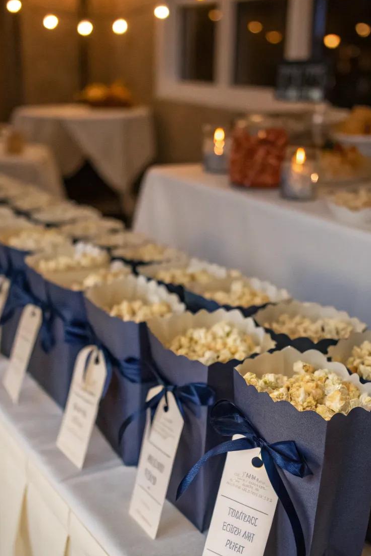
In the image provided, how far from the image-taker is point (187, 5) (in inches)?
178

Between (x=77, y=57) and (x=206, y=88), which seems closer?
(x=206, y=88)

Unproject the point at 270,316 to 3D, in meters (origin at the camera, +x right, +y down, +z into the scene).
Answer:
(0.12, 0.06, 0.90)

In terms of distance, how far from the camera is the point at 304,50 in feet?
11.6

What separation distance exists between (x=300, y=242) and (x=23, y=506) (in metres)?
0.79

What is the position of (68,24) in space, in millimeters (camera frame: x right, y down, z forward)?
(-985, -2128, 5275)

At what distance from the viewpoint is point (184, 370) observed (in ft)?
2.30

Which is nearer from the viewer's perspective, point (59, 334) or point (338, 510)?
point (338, 510)

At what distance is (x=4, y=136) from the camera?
3811 mm

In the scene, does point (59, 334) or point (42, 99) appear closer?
point (59, 334)

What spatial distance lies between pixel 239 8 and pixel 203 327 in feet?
12.1

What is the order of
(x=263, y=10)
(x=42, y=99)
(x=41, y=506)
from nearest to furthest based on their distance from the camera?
(x=41, y=506) < (x=263, y=10) < (x=42, y=99)

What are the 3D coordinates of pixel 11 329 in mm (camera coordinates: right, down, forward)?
(-323, 95, 1145)

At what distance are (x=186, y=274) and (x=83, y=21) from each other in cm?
160

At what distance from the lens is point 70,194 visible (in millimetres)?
5496

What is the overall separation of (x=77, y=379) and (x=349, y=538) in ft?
1.39

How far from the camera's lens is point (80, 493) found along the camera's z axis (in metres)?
0.78

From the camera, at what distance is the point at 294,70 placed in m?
1.85

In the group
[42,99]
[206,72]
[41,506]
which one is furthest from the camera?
[42,99]

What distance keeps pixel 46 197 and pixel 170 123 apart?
311 cm

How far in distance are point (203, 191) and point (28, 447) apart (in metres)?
0.98

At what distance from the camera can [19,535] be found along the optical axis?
88 cm

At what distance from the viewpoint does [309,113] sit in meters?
3.05
